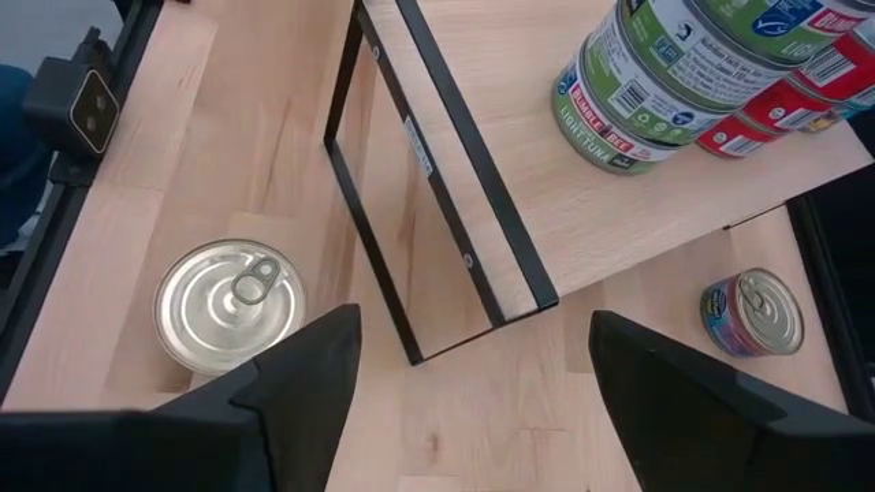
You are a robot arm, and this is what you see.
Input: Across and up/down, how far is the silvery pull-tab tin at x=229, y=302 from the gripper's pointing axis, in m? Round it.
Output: Shift 0.14 meters to the left and 0.07 meters down.
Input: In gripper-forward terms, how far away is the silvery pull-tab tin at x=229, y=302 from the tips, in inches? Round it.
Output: 5 inches.
